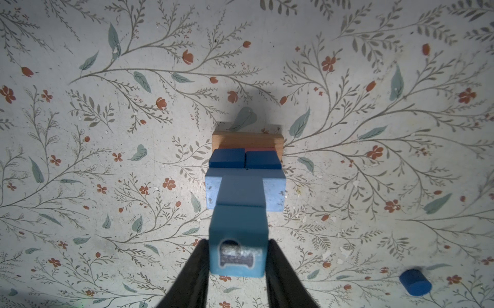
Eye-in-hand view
Find the true width of the light blue block @ (239, 223). (Unit: cm)
Answer:
2.8 centimetres.
Find the true width of the dark blue cylinder. (Unit: cm)
Answer:
2.9 centimetres.
Estimate the camera's range to the dark blue cylinder. (Unit: cm)
Answer:
23.6 centimetres.
What's the range from the camera to the light blue block @ (239, 223) in cm?
Answer:
8.6 centimetres.
how far is the dark blue cylinder @ (414, 280) from the light blue block @ (239, 223) in real life
(Unit: cm)
Answer:
31.4 centimetres.
